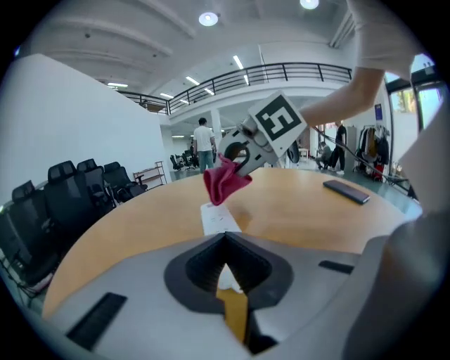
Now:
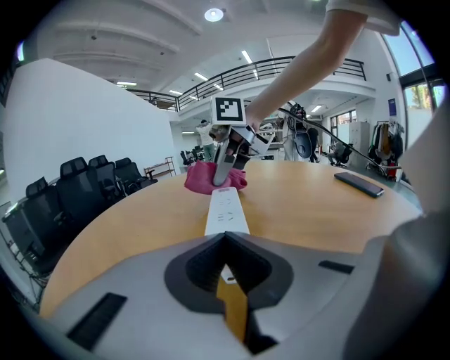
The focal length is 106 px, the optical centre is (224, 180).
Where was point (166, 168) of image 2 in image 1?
[155, 173]
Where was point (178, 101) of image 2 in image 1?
[169, 105]
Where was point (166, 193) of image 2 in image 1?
[158, 202]
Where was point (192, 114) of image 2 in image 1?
[182, 118]
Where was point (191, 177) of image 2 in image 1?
moved
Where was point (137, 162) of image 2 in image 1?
[126, 167]
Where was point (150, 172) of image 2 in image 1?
[139, 177]
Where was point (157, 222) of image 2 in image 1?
[152, 234]
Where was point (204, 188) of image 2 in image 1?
moved
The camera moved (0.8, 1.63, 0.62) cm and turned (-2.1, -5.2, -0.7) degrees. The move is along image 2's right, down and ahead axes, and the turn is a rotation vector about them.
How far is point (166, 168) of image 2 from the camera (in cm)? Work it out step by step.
In image 1: (155, 173)
Lens distortion: too large to triangulate
Depth ≈ 260.7 cm
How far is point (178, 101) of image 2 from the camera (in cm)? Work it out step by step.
In image 1: (169, 105)
Lens distortion: too large to triangulate
Depth ≈ 400.9 cm
